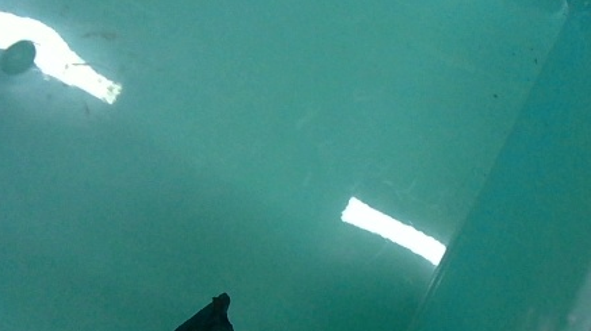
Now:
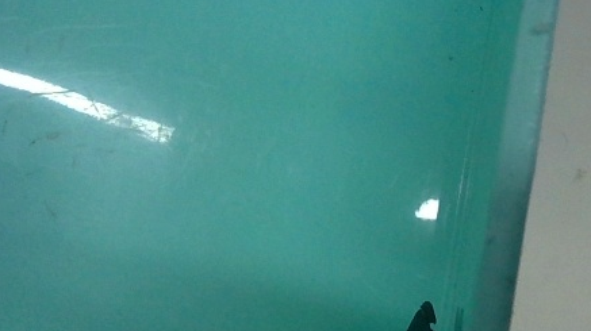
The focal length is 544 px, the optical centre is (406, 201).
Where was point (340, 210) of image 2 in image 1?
[325, 248]
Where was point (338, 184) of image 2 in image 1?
[327, 225]
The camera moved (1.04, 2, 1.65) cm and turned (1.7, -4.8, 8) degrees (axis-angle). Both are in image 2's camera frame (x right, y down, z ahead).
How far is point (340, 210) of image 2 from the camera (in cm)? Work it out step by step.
Same point in image 1: (325, 248)
Lens distortion: small
Without the rotation = (325, 248) rotated by (-1.7, 4.8, -8) degrees = (379, 271)
Shift in y = 271 − 210 = 61 px
Pixels from centre = 271 − 201 = 70 px
Depth = (focal length × move down − pixels from centre × move ahead) / shift = (544 × 2 − 70 × 1.65) / 61 = (1088 − 115.5) / 61 = 972.5 / 61 = 15.9 cm
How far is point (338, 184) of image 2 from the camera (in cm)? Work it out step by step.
Same point in image 1: (327, 225)
Lens distortion: small
Without the rotation = (327, 225) rotated by (-1.7, 4.8, -8) degrees = (378, 248)
Shift in y = 248 − 184 = 64 px
Pixels from centre = 248 − 201 = 47 px
Depth = (focal length × move down − pixels from centre × move ahead) / shift = (544 × 2 − 47 × 1.65) / 64 = (1088 − 77.55) / 64 = 1010.45 / 64 = 15.8 cm
